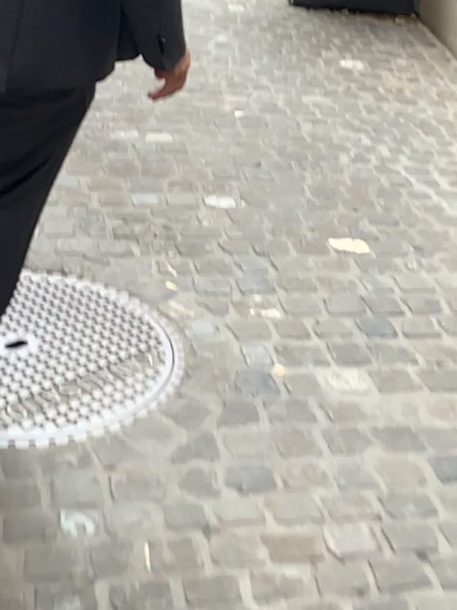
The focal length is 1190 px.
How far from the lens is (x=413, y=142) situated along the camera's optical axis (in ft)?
13.2

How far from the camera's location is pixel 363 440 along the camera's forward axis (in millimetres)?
2384

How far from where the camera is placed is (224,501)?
2169mm

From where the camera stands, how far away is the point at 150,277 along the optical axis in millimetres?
2937

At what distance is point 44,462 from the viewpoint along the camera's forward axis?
7.26 ft

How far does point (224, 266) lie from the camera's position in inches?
119

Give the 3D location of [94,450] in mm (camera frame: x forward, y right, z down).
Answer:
(2263, -248, 267)

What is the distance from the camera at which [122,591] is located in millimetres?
1938

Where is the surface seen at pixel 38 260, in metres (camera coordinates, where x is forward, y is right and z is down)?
(2.97, -0.47, -0.11)

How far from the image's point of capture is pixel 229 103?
4.12 m

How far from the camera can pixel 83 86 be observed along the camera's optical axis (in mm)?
1918
